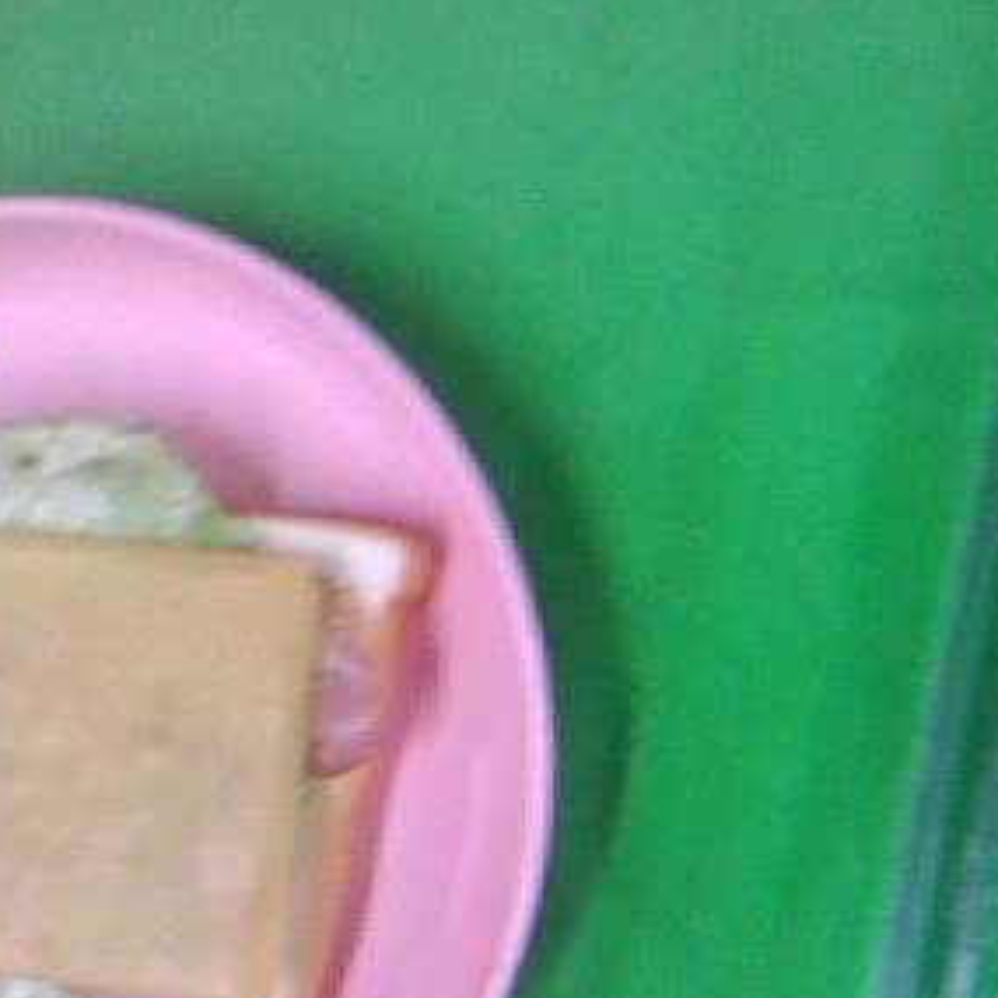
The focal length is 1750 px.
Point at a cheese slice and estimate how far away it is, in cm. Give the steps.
Location: (75, 744)
Opposite edges: (57, 978), (99, 542)
Span in the image = √((99 - 57)² + (978 - 542)²) = 438 px
Real span ≈ 8.1 cm
Distance from the camera = focal length × real span / span in the image = 1750 × 8.1 / 438 = 32.4 cm
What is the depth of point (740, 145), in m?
0.34
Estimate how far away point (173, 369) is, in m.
0.35
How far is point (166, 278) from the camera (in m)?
0.34
